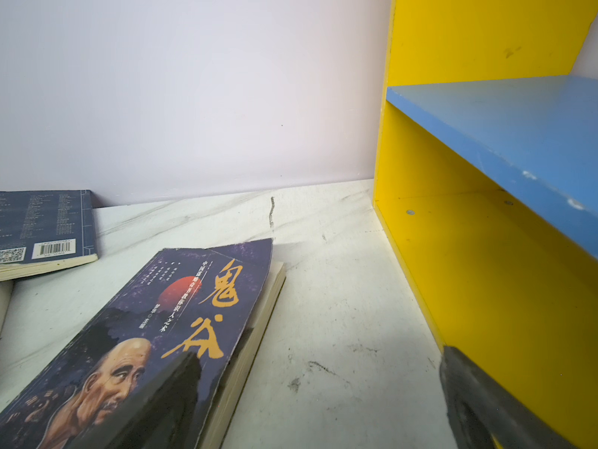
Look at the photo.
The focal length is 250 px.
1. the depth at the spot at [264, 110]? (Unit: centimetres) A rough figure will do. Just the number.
37
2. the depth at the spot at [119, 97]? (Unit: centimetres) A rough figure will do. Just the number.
35
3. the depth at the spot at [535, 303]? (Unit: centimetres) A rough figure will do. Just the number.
20
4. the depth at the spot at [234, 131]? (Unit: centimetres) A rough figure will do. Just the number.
39
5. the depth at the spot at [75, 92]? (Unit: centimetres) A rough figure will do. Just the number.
35
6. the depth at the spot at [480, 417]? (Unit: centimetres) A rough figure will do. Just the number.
7
